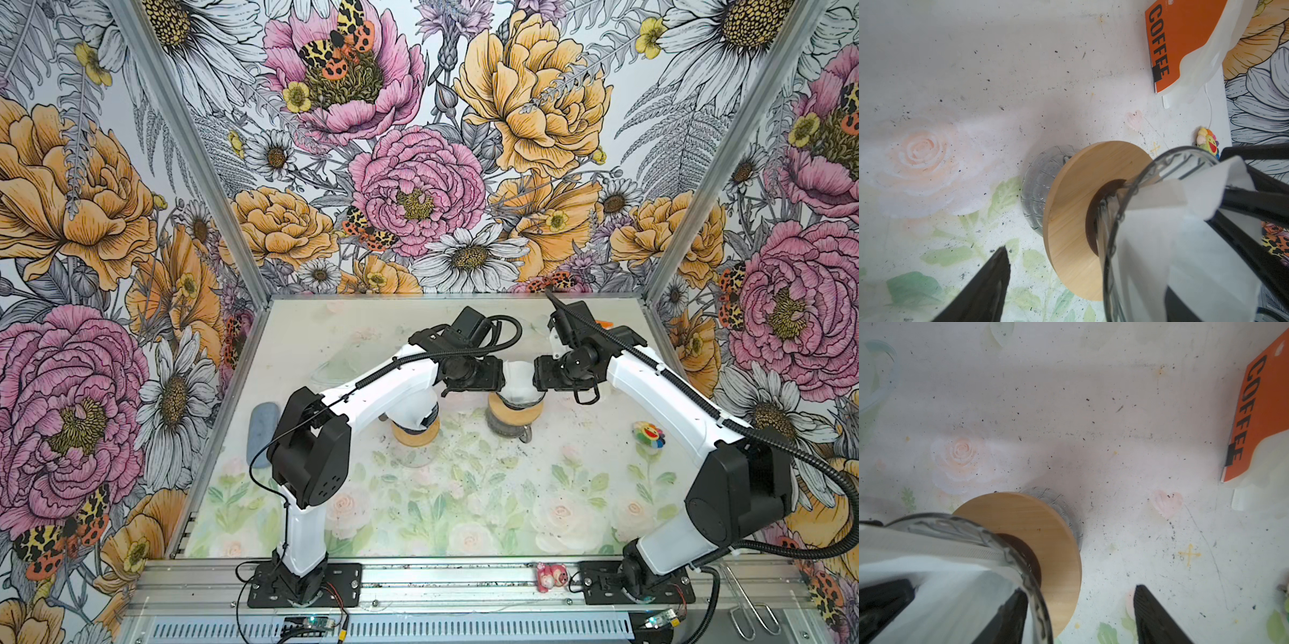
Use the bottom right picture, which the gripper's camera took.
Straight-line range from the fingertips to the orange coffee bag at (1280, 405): 8.0 inches.
